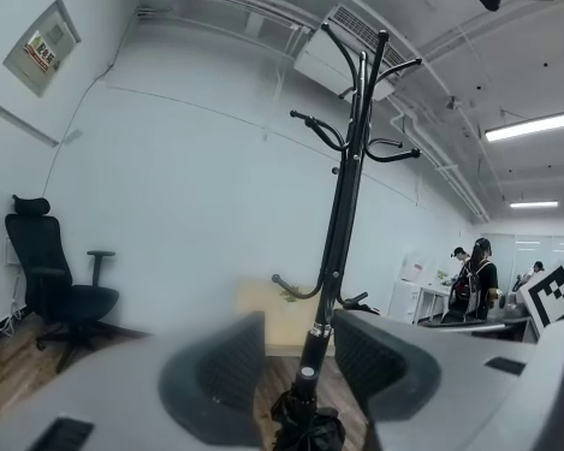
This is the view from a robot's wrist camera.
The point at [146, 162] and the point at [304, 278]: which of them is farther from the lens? The point at [304, 278] sits farther back.
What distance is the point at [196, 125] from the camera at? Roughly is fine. It's about 1.4 m away.
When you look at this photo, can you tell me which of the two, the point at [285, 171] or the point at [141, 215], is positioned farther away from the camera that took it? The point at [285, 171] lies farther out.
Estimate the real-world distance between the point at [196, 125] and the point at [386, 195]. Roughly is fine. Just about 2.3 m.
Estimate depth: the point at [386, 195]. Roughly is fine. Around 2.2 m.
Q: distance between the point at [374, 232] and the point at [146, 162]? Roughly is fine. roughly 2.5 m
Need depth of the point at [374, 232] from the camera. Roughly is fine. Close to 2.1 m.
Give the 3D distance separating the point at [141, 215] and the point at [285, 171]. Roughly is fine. Estimated: 1.3 m.
